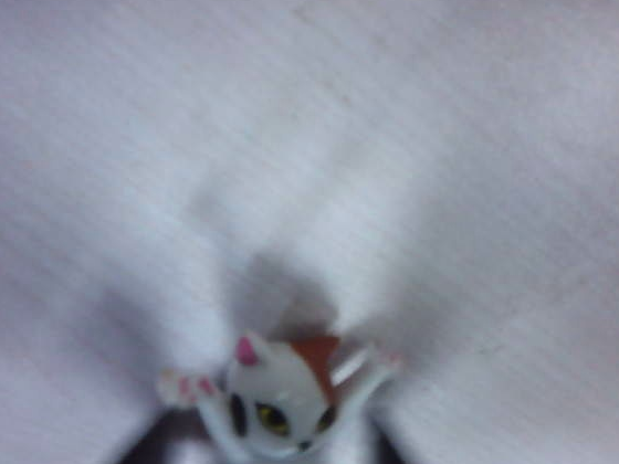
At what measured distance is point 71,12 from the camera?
0.240 ft

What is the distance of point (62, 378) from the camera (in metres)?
0.10

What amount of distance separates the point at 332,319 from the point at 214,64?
0.05 metres

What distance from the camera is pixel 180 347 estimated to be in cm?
9.9

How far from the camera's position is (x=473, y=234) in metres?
0.09

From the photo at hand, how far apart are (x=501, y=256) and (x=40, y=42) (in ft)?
0.27

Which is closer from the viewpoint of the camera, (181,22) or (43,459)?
(181,22)

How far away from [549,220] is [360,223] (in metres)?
0.03

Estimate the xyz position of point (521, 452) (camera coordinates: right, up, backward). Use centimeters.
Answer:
(4.7, -4.8, -11.1)

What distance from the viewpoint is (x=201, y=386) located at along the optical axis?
8.4 centimetres

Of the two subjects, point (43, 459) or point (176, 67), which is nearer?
point (176, 67)

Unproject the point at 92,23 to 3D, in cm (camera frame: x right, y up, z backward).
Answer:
(-3.2, 3.0, -7.4)

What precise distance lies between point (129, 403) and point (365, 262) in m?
0.06

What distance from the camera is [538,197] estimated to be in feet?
0.28

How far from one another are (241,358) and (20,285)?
43 mm

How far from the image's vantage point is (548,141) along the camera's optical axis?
0.267 ft

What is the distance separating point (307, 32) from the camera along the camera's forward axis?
74mm

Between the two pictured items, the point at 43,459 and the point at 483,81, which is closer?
the point at 483,81

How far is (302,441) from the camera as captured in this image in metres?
0.08

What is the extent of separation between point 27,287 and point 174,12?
5.6 cm

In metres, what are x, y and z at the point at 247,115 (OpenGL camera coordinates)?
(-0.010, 0.018, -0.079)
